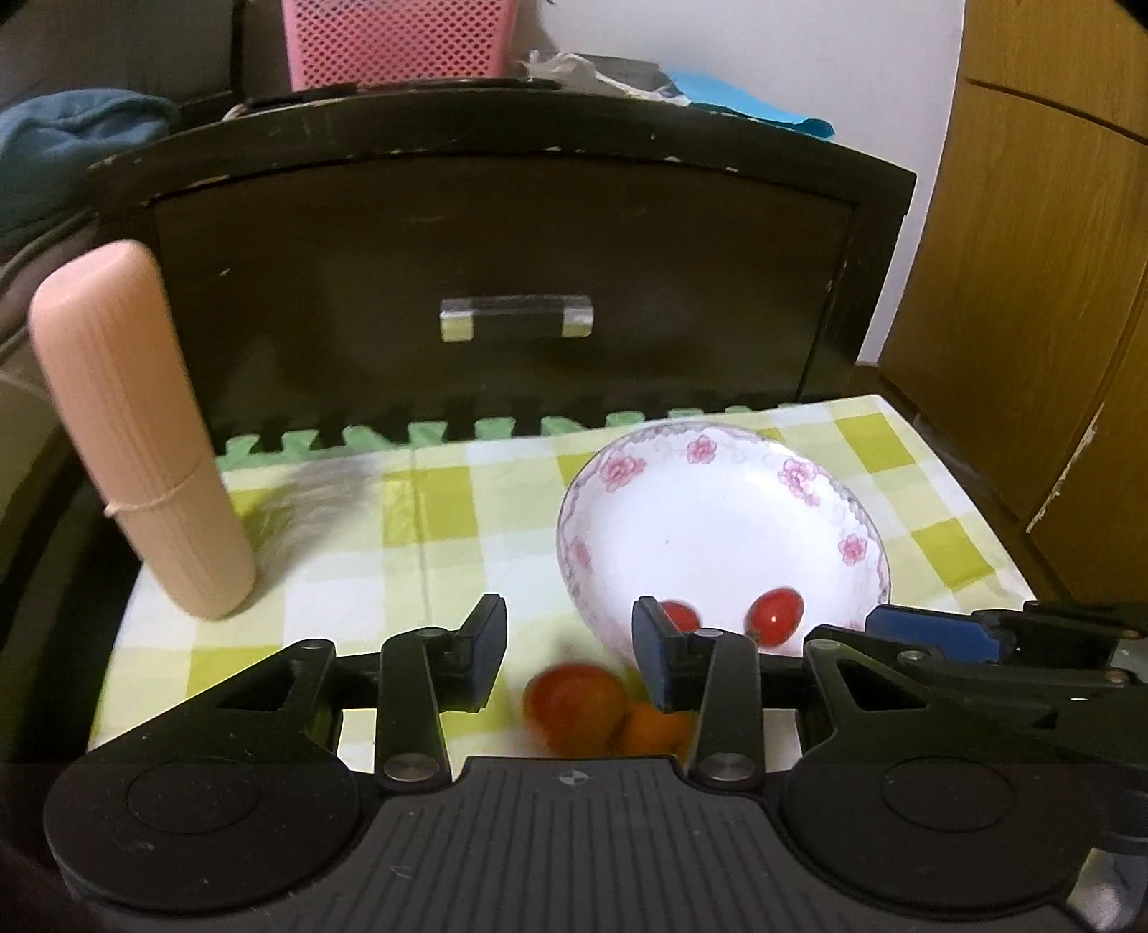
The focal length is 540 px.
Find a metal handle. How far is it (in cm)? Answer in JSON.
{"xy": [516, 315], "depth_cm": 30.3}
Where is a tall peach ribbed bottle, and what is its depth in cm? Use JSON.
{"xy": [136, 430], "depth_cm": 15.2}
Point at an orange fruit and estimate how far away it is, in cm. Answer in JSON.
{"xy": [656, 728], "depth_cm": 20.4}
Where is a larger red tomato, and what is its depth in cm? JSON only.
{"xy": [575, 708], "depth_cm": 20.0}
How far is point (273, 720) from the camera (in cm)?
6.5
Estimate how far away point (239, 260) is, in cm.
25.4
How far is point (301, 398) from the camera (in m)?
0.329
